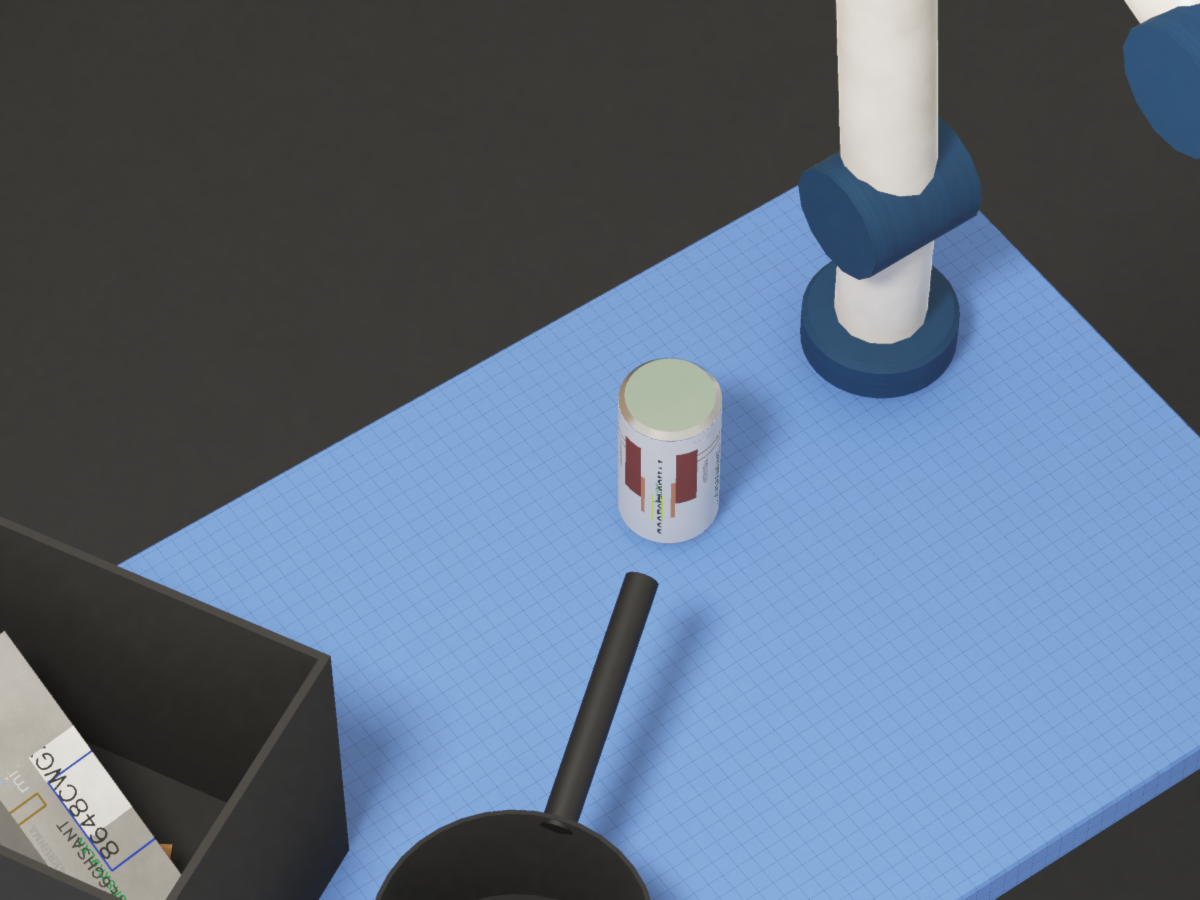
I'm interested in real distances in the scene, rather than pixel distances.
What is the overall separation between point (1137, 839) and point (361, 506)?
3.708 feet

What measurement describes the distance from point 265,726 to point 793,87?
1760 mm

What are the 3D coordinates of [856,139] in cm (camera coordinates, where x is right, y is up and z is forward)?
(16.2, 19.6, 277.7)

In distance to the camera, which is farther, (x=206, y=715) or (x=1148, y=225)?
(x=1148, y=225)

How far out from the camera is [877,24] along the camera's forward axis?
269.1 cm

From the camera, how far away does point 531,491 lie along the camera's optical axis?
2.899 m

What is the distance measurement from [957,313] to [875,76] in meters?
0.268

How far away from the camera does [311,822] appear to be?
2646mm

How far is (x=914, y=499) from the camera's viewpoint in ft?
9.497

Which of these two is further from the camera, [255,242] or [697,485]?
[255,242]

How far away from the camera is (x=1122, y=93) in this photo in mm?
4284

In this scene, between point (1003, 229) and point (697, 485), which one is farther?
point (1003, 229)

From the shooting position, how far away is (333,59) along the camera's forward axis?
169.79 inches

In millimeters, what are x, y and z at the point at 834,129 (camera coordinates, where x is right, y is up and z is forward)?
(227, 310, 4258)

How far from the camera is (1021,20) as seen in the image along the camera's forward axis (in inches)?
170.86

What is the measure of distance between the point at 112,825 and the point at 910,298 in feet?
2.131

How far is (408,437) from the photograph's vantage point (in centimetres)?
292.5
